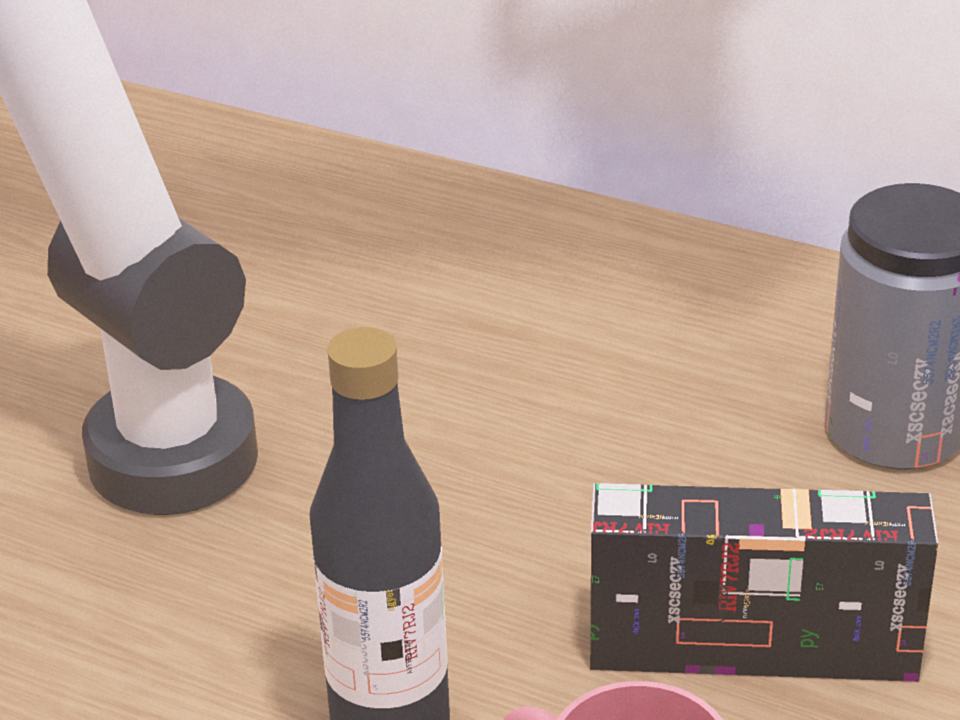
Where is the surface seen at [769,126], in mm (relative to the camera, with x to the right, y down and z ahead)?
(199, -161, 1408)

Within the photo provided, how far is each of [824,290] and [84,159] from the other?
517 millimetres

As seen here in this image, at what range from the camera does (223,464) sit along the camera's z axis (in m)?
1.147

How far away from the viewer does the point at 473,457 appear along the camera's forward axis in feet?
3.900

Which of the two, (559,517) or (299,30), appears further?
(299,30)

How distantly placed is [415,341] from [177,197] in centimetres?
24.7

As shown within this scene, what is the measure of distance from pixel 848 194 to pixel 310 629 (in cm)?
54.2

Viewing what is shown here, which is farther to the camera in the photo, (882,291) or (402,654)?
(882,291)

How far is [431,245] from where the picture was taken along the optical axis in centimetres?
137.2

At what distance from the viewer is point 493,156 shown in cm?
153.5

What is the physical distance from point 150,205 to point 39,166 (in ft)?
0.199

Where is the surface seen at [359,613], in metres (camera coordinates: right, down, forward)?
(-0.055, 0.117, 0.939)

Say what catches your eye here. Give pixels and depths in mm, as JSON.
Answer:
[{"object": "bottle", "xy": [377, 548], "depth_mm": 916}]

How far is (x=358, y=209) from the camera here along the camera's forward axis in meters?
1.411

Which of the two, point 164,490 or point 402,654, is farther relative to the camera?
point 164,490

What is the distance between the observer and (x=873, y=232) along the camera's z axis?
1099 mm

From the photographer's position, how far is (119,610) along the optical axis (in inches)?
43.02

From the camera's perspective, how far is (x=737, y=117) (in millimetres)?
1416
